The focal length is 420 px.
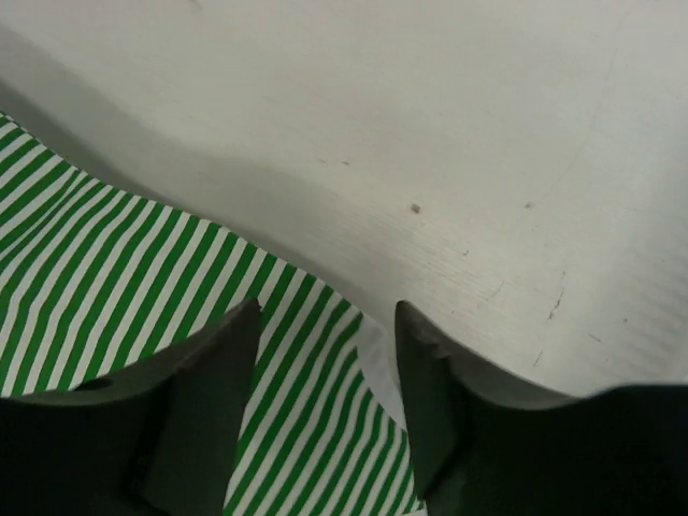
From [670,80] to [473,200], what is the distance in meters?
0.141

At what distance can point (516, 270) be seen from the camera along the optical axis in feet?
0.887

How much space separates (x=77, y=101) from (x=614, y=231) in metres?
0.371

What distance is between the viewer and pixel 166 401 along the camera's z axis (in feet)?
0.250

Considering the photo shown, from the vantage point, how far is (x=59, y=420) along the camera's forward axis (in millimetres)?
49

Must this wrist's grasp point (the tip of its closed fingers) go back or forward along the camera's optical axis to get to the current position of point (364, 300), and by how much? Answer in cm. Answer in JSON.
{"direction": "forward", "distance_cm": 12.9}

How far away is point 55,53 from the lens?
0.292 meters

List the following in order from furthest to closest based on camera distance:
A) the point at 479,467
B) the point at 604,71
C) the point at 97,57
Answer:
the point at 97,57 → the point at 604,71 → the point at 479,467

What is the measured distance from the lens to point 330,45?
0.276 m

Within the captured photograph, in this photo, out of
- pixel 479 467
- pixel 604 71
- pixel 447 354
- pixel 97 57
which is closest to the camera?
pixel 479 467

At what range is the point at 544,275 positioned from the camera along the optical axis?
269 mm

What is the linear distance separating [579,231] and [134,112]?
308 mm

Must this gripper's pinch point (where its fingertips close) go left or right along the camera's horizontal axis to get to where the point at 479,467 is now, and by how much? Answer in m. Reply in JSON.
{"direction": "right", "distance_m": 0.027}

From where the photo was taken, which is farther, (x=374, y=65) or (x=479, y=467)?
(x=374, y=65)

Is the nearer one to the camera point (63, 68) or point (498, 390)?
point (498, 390)

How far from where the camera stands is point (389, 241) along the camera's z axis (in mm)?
276

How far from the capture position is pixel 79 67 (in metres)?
0.291

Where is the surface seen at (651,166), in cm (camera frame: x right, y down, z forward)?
(19.4, -6.2, 26.2)

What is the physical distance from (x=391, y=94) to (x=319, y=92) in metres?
0.047

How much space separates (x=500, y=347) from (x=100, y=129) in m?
0.310

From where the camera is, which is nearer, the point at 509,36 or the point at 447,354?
the point at 447,354

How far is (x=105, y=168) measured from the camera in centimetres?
29.1

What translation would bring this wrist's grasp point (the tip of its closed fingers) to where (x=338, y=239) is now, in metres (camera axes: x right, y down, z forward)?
(0.002, -0.033, 0.130)

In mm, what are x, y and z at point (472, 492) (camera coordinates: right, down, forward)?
(22, 39, 71)

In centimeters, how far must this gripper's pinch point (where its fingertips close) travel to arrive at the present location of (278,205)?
14.8

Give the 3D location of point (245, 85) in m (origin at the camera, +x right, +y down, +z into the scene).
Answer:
(-0.066, -0.120, 0.282)

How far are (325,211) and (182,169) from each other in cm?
10.3
